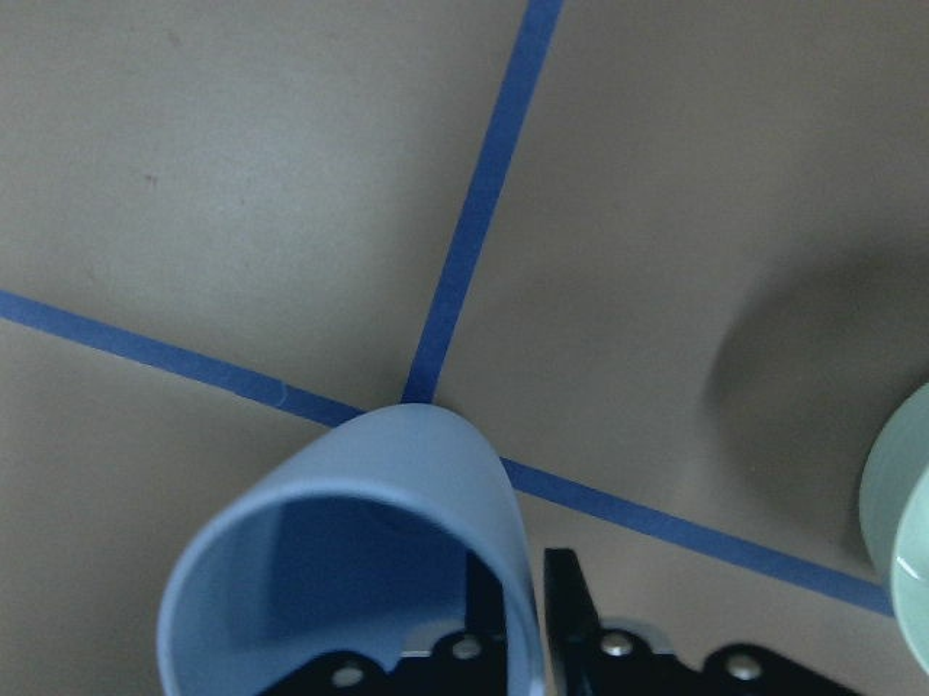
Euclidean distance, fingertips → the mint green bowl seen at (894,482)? 4.5 inches
